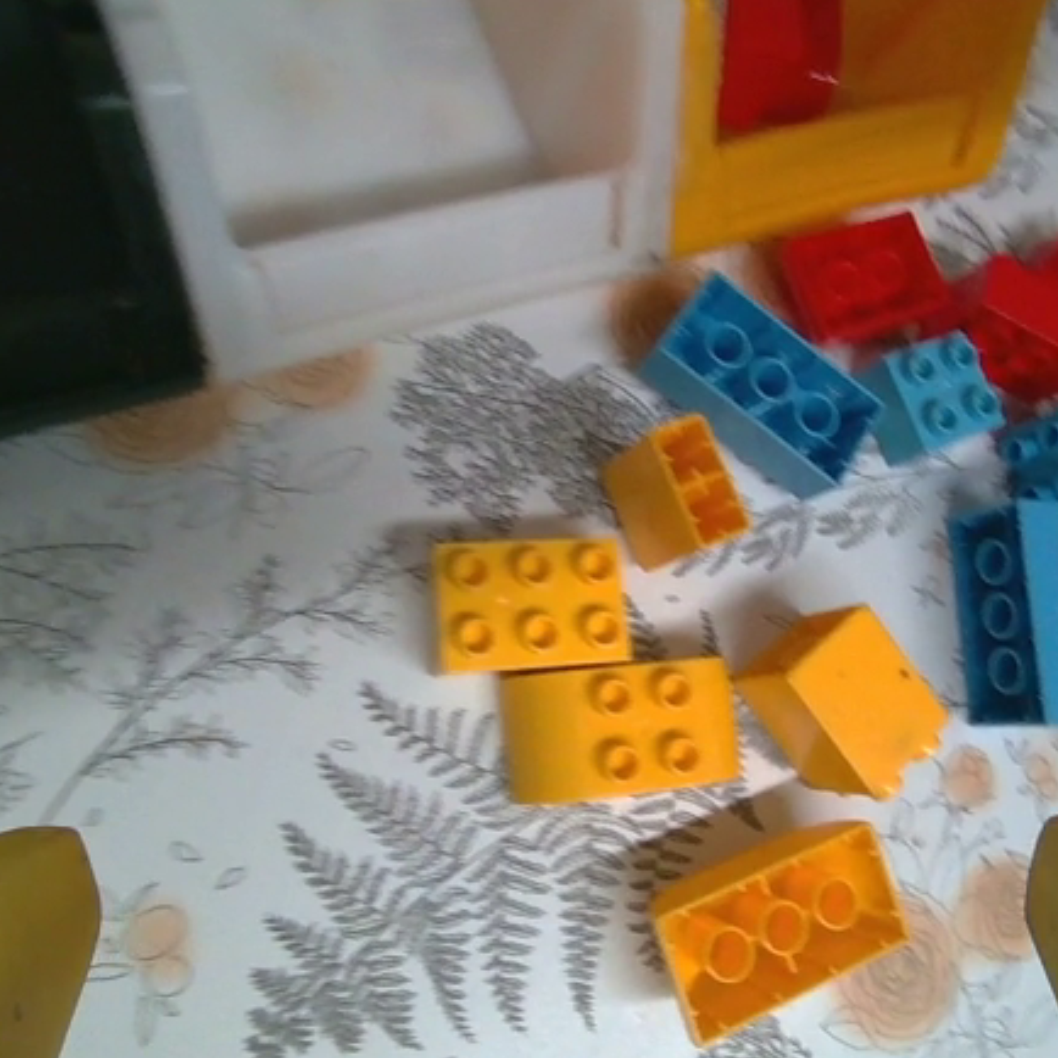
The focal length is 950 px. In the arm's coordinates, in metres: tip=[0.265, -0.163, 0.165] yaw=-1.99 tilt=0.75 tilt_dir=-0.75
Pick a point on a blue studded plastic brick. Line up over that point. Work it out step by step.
Blue studded plastic brick: at (791, 415)
Going straight down, the gripper lands at: (388, 805)
Error right in the image ≈ 0.108 m
Error up in the image ≈ 0.103 m
Image right, in the arm's axes = (cos(yaw), sin(yaw)) = (cos(-1.99), sin(-1.99)) = (-0.407, -0.913)
Image up, in the arm's axes = (-sin(yaw), cos(yaw)) = (0.913, -0.407)
Move = error right × image right + error up × image up = 0.108 × (-0.407, -0.913) + 0.103 × (0.913, -0.407) = (0.050, -0.141) m
Goal = tip + move = (0.265, -0.163) + (0.050, -0.141) = (0.315, -0.304) m
Length of the move = √(0.050² + (-0.141)²) = 0.150 m
Lined up already (within 0.02 m)? 0.150 ≥ 0.02, so no
